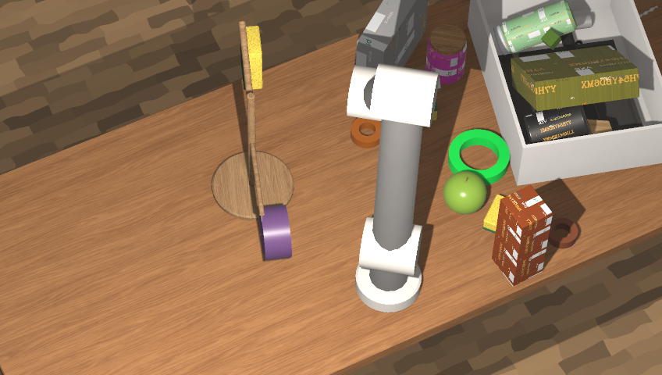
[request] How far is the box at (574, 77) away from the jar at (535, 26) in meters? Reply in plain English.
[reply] In the real scene, the box at (574, 77) and the jar at (535, 26) are separated by 0.2 m, point to point.
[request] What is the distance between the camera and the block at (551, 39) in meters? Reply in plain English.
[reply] The distance from the camera to the block at (551, 39) is 3.9 m.
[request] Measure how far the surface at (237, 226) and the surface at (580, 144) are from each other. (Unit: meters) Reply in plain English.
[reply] distance from the surface at (237, 226) to the surface at (580, 144) is roughly 0.7 m
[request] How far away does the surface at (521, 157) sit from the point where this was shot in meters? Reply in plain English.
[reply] The surface at (521, 157) lies at roughly 3.8 m from the camera.
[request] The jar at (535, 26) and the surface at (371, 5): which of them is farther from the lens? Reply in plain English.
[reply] Seen from the camera, of the jar at (535, 26) and the surface at (371, 5) the further one is the surface at (371, 5).
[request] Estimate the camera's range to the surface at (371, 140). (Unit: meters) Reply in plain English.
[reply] The camera sees the surface at (371, 140) at a depth of 3.9 m.
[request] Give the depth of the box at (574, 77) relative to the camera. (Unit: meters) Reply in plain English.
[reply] The scene depth at the box at (574, 77) is 3.8 m.
